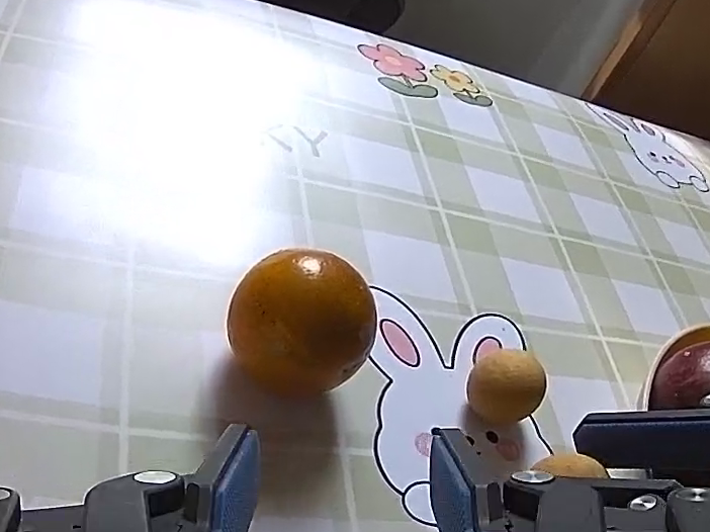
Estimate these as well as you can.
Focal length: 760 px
Planning a pinch grasp: is the small orange fruit at (x=302, y=315) narrower than the 2 cm finger gap?
No.
